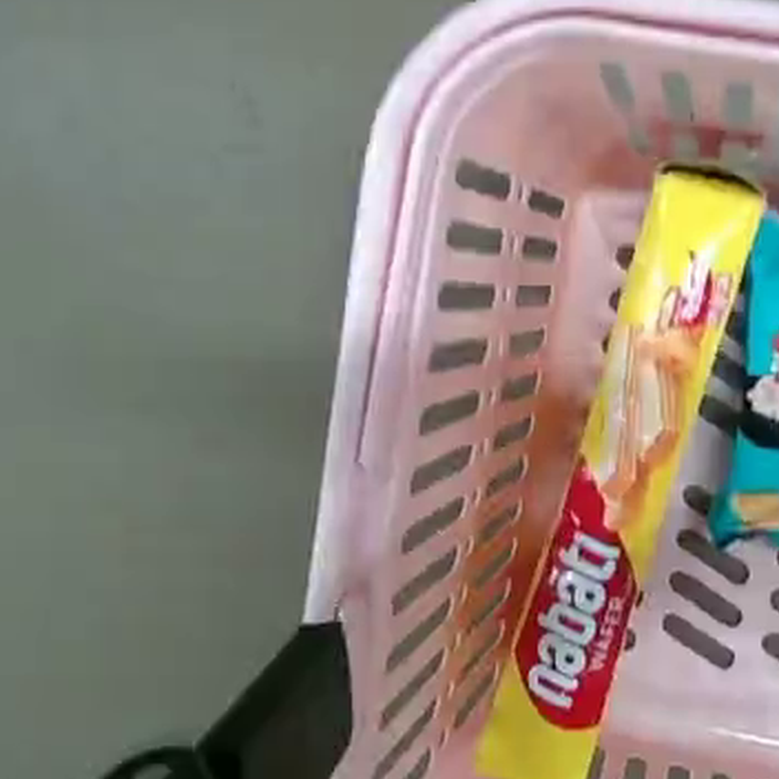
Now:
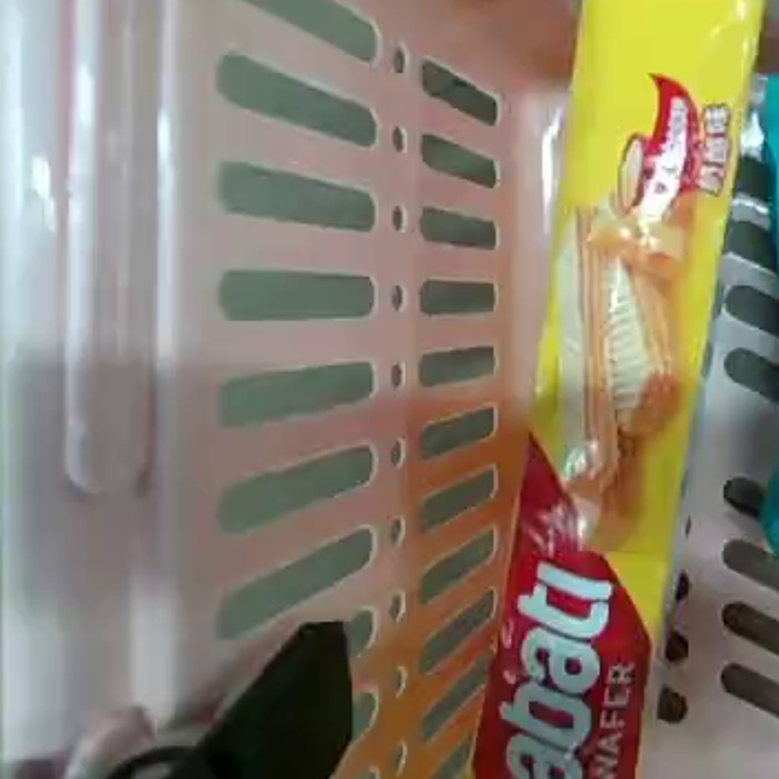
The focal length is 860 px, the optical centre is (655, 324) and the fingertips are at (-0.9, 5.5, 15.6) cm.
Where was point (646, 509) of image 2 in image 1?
[646, 508]
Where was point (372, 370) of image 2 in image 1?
[479, 396]
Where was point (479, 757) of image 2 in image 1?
[520, 645]
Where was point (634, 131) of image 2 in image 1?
[673, 284]
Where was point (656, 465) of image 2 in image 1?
[655, 483]
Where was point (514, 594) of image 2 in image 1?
[558, 547]
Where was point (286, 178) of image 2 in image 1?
[462, 286]
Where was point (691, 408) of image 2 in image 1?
[681, 450]
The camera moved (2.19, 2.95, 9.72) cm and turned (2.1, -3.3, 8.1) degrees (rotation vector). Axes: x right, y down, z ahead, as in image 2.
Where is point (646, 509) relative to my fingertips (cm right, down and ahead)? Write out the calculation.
Match in image 1: (646, 508)
Lens distortion: small
With the camera's turn undone = (646, 508) rotated by (-2.1, 3.3, -8.1) degrees = (724, 537)
Disparity in x = 724 - 646 = 78 px
Pixels from centre = 724 - 655 = 69 px
Depth = (focal length × move right - pixels from centre × move ahead) / disparity = (860 × 2.19 - 69 × 9.72) / 78 = (1883.4 - 670.68) / 78 = 1212.72 / 78 = 15.5 cm
Right of the camera = (x - centre x) × depth / focal length = (646 - 655) × 15.5 / 860 = -0.2 cm
Down from the camera = (y - centre y) × depth / focal length = (509 - 324) × 15.5 / 860 = 3.3 cm
Offset = (right, down, depth) - fingertips = (-0.2, 3.3, 15.5) - (-0.9, 5.5, 15.6) = (0.7, -2.2, -0.1) cm
Would the fingertips close on that exact spot? no
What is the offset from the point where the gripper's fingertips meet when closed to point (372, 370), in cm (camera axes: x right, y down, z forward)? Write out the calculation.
Match in image 1: (479, 396)
Lens distortion: small
With the camera's turn undone = (479, 396) rotated by (-2.1, 3.3, -8.1) degrees = (543, 447)
Disparity in x = 543 - 372 = 171 px
Pixels from centre = 543 - 655 = -112 px
Depth = (focal length × move right - pixels from centre × move ahead) / disparity = (860 × 2.19 - (-112) × 9.72) / 171 = (1883.4 - (-1088.64)) / 171 = 2972.04 / 171 = 17.4 cm
Right of the camera = (x - centre x) × depth / focal length = (372 - 655) × 17.4 / 860 = -5.7 cm
Down from the camera = (y - centre y) × depth / focal length = (370 - 324) × 17.4 / 860 = 0.9 cm
Offset = (right, down, depth) - fingertips = (-5.7, 0.9, 17.4) - (-0.9, 5.5, 15.6) = (-4.8, -4.6, 1.8) cm
Would the fingertips close on that exact spot? no
